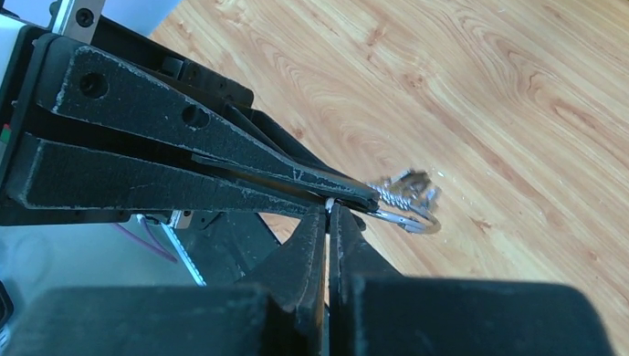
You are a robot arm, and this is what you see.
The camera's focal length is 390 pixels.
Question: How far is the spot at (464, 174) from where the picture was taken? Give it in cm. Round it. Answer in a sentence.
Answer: The spot at (464, 174) sits about 46 cm away.

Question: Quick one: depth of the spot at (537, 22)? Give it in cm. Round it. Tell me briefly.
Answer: 45 cm from the camera.

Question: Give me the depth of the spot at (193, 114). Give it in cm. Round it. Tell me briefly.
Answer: 14 cm, roughly.

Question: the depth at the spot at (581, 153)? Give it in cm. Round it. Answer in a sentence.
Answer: The spot at (581, 153) sits about 42 cm away.

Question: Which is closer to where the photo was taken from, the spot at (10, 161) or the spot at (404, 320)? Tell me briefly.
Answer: Looks like the spot at (404, 320).

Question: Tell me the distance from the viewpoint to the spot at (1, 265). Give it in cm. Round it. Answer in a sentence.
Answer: The camera is 71 cm from the spot at (1, 265).

